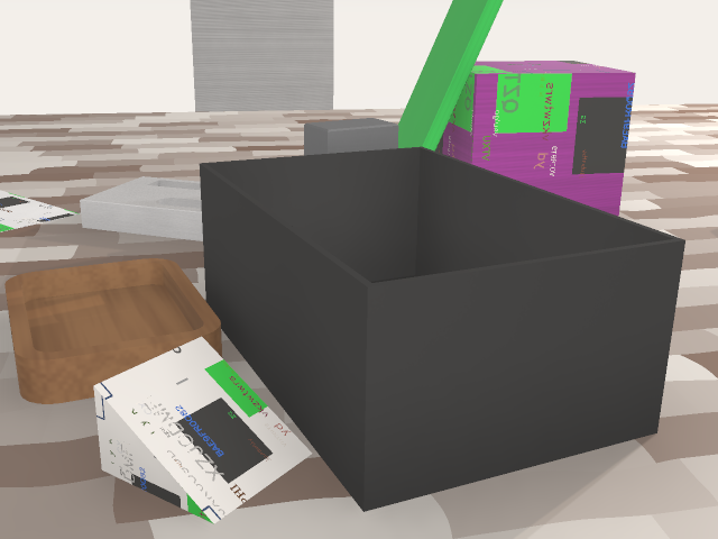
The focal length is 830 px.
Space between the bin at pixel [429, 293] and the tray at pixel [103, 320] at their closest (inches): 0.3
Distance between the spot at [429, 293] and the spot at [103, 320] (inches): 6.6
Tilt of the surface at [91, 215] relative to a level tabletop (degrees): 90
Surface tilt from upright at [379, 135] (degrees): 0
